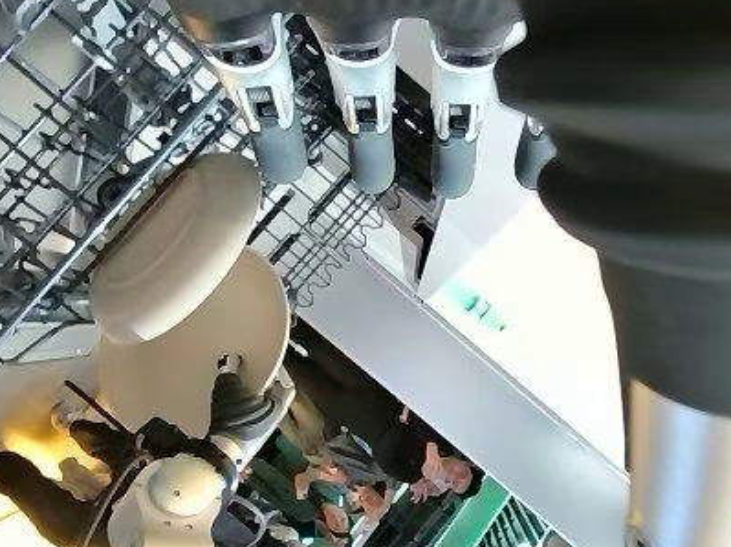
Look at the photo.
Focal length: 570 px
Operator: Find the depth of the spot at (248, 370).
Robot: about 49.4cm
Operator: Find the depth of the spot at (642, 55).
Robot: about 5.6cm
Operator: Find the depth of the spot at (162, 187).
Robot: about 57.1cm
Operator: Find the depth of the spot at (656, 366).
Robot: about 8.4cm
